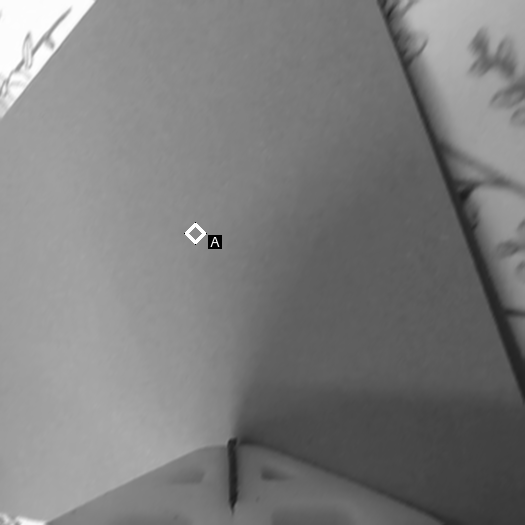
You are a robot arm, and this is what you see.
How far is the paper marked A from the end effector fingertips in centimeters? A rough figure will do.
4
